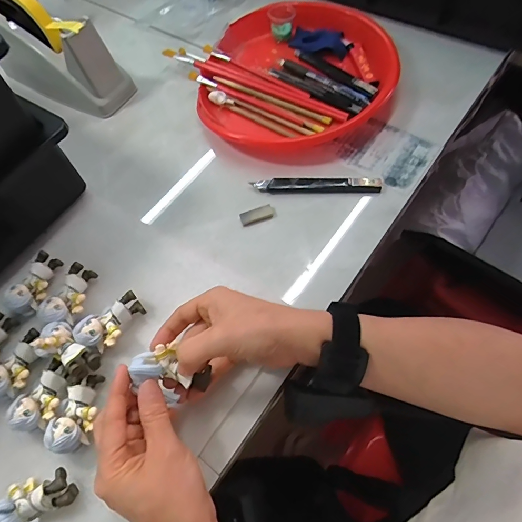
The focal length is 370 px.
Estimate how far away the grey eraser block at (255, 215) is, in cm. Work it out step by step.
Endpoints: (240, 220), (274, 209)
Real size ≈ 3.9 cm
Apparent size = √((274 − 240)² + (220 − 209)²) = 36 px
Distance from the camera = focal length × real size ÷ apparent size = 370 × 3.9 ÷ 36 = 40.1 cm
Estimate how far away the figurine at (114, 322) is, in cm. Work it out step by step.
Endpoints: (75, 341), (138, 299)
Real size ≈ 7.0 cm
Apparent size = √((138 − 75)² + (341 − 299)²) = 76 px
Distance from the camera = focal length × real size ÷ apparent size = 370 × 7.0 ÷ 76 = 34.1 cm
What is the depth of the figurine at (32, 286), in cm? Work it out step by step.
Endpoints: (48, 254), (8, 311)
Real size ≈ 7.0 cm
Apparent size = √((48 − 8)² + (311 − 254)²) = 70 px
Distance from the camera = focal length × real size ÷ apparent size = 370 × 7.0 ÷ 70 = 37.0 cm
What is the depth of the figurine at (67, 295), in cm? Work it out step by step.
Endpoints: (86, 269), (46, 324)
Real size ≈ 6.6 cm
Apparent size = √((86 − 46)² + (324 − 269)²) = 68 px
Distance from the camera = focal length × real size ÷ apparent size = 370 × 6.6 ÷ 68 = 35.9 cm
